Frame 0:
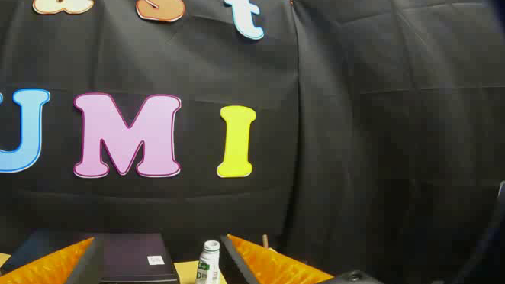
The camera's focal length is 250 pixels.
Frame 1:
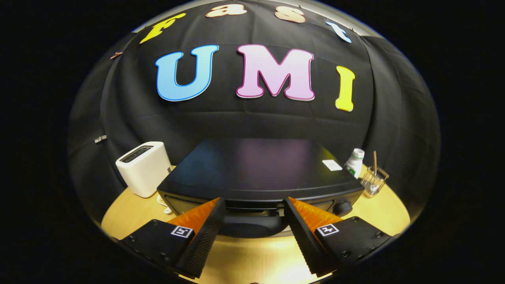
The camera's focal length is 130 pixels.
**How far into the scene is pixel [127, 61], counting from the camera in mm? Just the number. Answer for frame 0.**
790

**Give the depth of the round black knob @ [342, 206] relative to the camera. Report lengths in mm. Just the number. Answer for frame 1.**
155

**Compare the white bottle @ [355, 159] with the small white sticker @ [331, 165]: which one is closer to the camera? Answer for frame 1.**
small white sticker

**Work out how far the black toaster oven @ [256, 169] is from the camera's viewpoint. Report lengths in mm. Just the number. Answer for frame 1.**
213

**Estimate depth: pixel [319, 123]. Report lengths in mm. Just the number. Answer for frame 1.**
629

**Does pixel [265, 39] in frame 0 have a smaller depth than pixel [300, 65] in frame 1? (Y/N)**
N.

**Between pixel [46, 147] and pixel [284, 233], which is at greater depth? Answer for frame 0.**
pixel [284, 233]

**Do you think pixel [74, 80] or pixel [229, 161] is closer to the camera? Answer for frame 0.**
pixel [74, 80]

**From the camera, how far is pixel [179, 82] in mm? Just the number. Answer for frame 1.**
471

